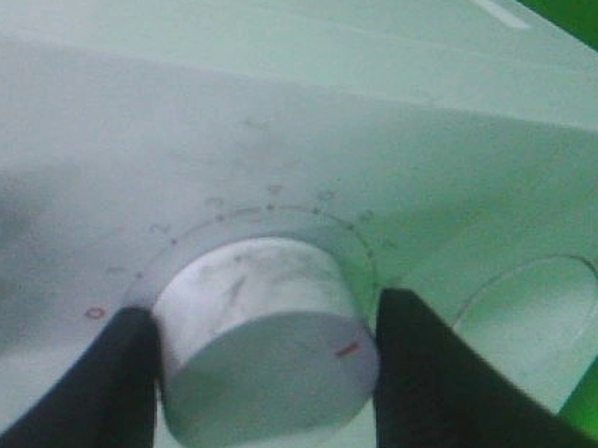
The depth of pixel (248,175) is 113 mm.
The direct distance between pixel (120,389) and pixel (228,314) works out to 23 mm.
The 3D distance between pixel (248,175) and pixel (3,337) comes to 48 mm.
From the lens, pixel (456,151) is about 125 mm away.
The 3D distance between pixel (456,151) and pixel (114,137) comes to 58 mm.
